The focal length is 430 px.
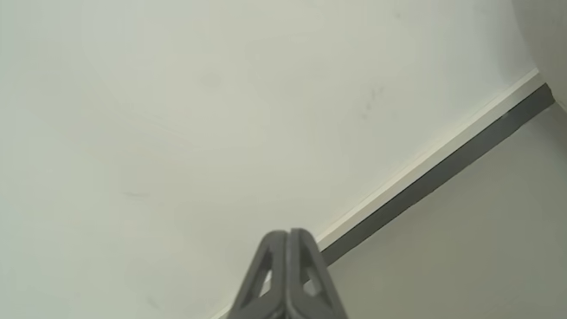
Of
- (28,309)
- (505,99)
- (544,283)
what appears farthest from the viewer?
(28,309)

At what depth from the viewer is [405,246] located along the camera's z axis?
0.659 meters

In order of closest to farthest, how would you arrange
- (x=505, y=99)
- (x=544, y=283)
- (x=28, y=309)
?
1. (x=544, y=283)
2. (x=505, y=99)
3. (x=28, y=309)

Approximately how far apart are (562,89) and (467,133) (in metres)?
0.215

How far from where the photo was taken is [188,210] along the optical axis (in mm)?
682

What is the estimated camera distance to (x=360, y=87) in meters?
0.596

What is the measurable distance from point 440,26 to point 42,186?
598 millimetres

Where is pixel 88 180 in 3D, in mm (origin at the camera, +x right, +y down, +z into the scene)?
(-288, 33, 648)

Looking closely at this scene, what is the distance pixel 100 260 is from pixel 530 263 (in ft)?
2.170

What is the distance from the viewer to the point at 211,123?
2.010 feet

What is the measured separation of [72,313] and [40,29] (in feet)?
1.697

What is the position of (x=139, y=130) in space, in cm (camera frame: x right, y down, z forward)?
(-19.7, -3.8, 61.2)

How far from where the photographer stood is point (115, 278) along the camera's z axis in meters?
0.750

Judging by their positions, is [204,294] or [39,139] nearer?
[39,139]

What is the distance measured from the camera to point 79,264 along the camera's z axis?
0.728 metres

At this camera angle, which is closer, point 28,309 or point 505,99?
point 505,99

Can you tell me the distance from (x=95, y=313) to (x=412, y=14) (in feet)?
2.422

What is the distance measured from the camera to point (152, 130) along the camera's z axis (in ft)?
2.009

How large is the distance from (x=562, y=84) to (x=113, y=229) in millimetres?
638

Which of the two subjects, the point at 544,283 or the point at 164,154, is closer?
the point at 544,283

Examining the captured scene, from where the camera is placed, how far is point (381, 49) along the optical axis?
0.572m

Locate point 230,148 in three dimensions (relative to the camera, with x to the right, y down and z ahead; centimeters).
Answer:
(-7.6, -1.4, 63.1)

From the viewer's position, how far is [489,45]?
1.883 ft
